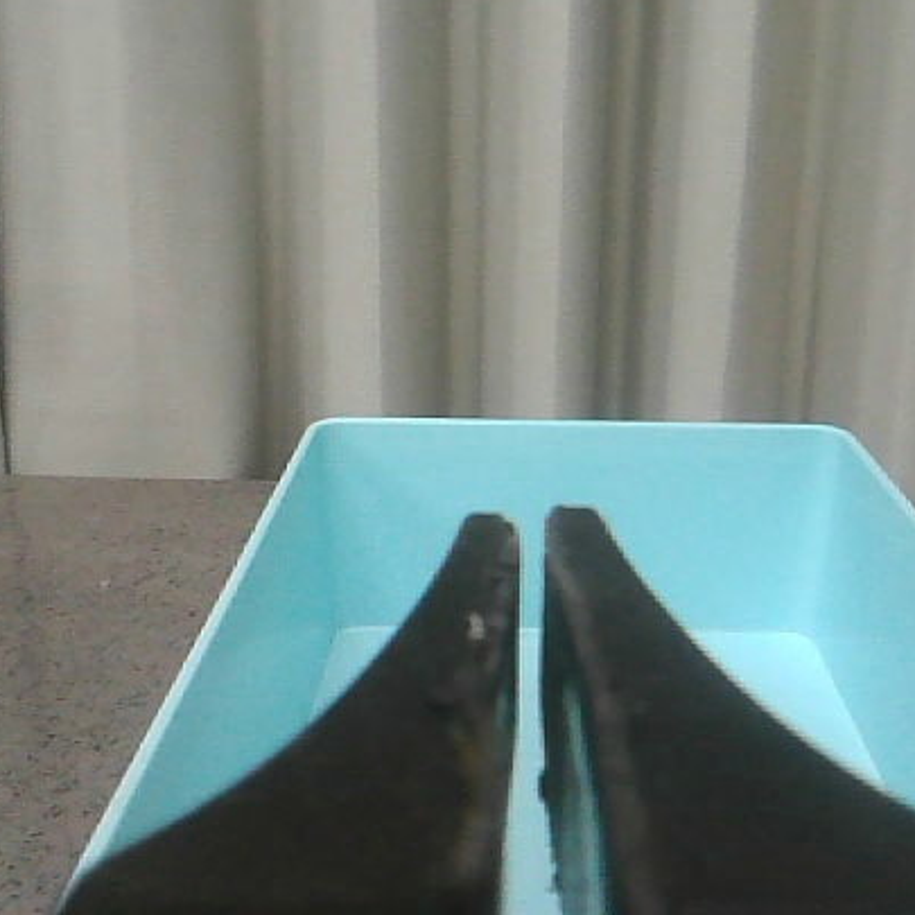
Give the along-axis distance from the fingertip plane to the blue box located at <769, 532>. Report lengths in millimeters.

About 340 mm, forward only.

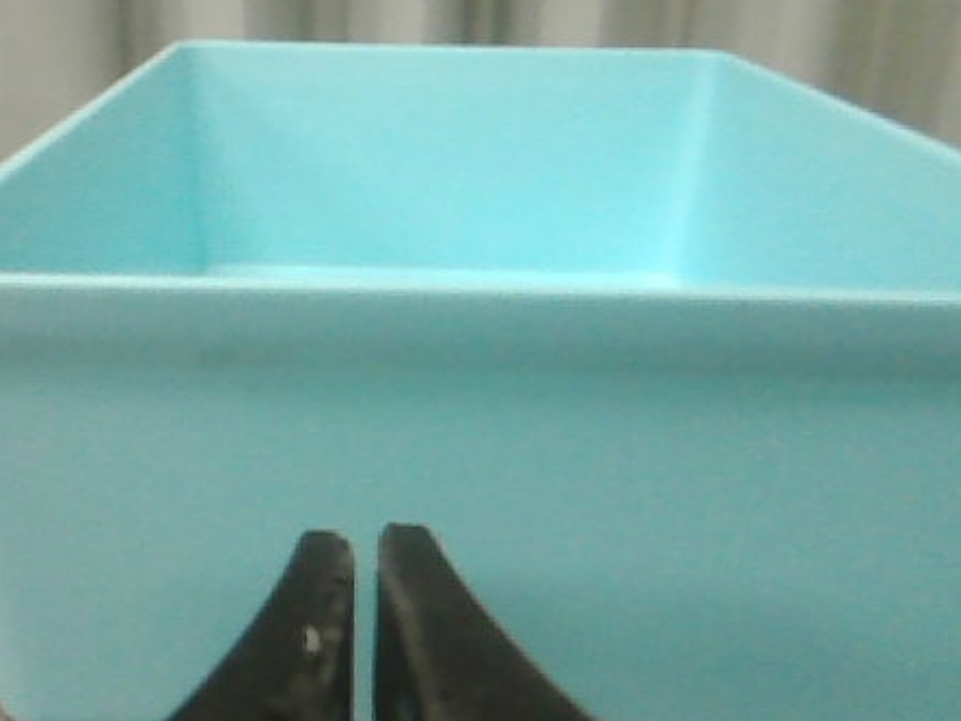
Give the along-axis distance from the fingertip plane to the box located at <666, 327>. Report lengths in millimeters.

About 71 mm, forward only.

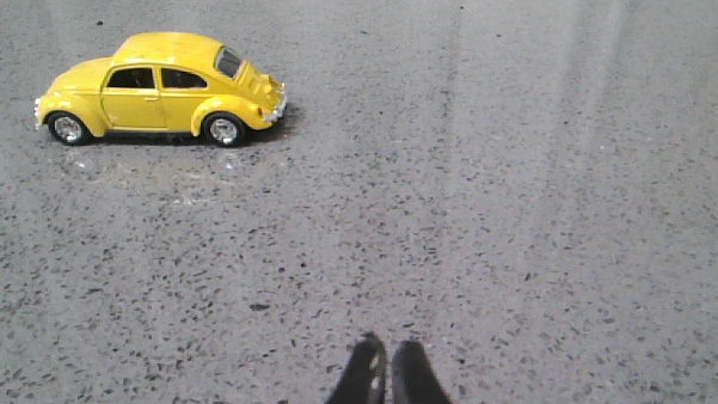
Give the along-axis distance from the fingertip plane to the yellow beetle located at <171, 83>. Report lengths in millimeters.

About 164 mm, forward only.

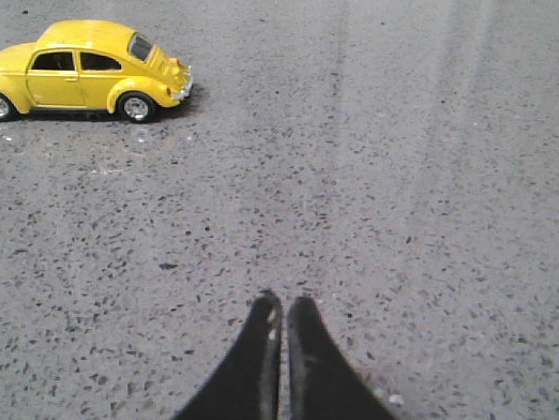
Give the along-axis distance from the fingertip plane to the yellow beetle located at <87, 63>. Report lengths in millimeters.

About 164 mm, forward only.

